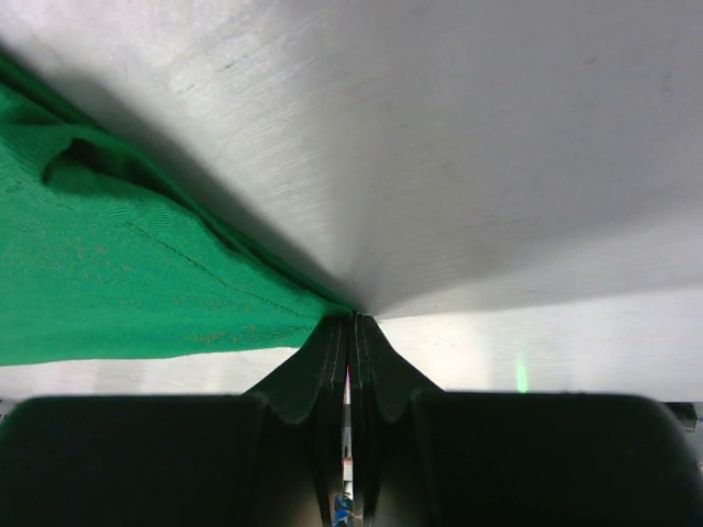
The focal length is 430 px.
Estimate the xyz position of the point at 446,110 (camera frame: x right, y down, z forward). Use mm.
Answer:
(15, -23, 65)

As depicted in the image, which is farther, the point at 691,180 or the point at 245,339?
the point at 245,339

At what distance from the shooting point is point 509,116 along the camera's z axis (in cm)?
6.5

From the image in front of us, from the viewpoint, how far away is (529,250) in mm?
101

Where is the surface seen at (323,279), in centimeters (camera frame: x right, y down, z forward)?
(-0.7, 0.5, 12.5)

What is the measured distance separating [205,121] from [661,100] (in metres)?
0.068

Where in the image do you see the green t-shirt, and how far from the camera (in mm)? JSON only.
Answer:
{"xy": [110, 275], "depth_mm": 117}

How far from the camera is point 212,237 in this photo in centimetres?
9.5

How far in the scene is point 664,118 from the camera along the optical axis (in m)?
0.063

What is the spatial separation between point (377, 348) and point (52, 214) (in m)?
0.077

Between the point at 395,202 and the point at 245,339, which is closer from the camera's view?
the point at 395,202

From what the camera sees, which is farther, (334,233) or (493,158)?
(334,233)

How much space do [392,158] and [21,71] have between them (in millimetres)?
58

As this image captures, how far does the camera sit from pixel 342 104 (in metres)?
0.065

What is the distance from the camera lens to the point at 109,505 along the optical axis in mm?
28

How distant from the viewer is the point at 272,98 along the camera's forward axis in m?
0.065

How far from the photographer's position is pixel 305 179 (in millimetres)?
83

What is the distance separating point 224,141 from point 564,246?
0.076 metres
